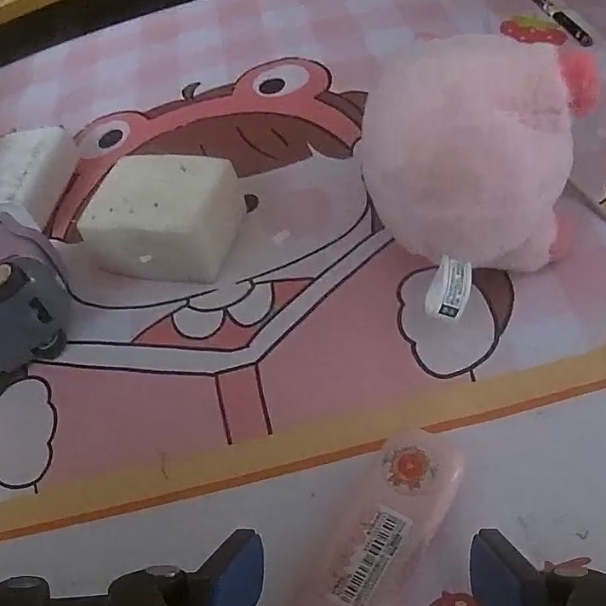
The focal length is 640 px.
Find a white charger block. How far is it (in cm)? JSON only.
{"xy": [162, 219], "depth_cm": 21.3}
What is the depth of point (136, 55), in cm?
32.9
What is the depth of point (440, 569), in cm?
17.7
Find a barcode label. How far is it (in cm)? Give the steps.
Location: (384, 534)
Endpoints: (346, 605), (397, 513)
Apparent size = √((397 − 346)² + (605 − 513)²) = 105 px
True size ≈ 2.8 cm
Depth = focal length × true size / apparent size = 640 × 2.8 / 105 = 17.1 cm
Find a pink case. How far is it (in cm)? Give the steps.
Location: (351, 588)
Endpoints: (333, 532), (409, 579)
Apparent size = √((409 − 333)² + (579 − 532)²) = 89 px
True size ≈ 2.3 cm
Depth = focal length × true size / apparent size = 640 × 2.3 / 89 = 16.5 cm
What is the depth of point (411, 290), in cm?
22.4
